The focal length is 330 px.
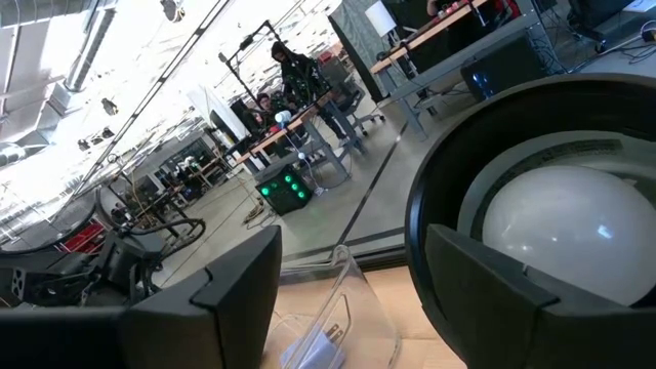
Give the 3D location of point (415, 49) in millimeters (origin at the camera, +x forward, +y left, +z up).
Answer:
(2929, -784, 1172)

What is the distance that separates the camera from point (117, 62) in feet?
14.03

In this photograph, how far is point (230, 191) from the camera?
5402mm

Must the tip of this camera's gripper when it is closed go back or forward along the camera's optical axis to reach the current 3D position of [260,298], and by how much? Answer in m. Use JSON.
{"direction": "back", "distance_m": 0.026}

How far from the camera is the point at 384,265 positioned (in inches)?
16.89

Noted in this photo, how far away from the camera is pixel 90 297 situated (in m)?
0.46

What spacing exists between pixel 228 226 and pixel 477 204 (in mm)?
5050

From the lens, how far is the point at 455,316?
0.09m

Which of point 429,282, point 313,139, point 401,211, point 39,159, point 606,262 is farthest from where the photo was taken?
point 39,159

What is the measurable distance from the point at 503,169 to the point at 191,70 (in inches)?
205.05

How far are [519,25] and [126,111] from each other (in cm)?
484.2

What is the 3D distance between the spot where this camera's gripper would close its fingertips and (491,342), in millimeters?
48

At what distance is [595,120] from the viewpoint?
0.13m

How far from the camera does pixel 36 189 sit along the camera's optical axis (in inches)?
176.65

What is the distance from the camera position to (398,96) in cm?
309.9

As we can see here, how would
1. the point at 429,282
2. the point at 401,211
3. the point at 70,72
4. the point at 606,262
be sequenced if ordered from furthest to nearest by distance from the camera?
the point at 70,72, the point at 401,211, the point at 429,282, the point at 606,262

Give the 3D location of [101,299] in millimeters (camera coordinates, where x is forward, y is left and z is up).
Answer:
(468, 319, -167)

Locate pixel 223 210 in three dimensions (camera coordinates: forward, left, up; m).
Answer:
(5.315, 1.642, -0.449)

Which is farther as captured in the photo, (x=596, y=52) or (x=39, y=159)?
(x=39, y=159)

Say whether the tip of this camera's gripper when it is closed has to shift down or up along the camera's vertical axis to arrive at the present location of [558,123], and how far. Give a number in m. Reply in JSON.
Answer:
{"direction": "up", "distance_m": 0.043}

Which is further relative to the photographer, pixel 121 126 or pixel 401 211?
pixel 121 126

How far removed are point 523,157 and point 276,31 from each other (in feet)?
14.88

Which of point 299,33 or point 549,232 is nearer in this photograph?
point 549,232

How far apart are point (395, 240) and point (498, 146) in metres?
2.01

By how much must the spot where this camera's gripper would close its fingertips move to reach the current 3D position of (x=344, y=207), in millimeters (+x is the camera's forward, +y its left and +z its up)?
(2915, -153, -208)

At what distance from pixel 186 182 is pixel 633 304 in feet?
18.19

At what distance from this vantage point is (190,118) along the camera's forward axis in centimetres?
495.9
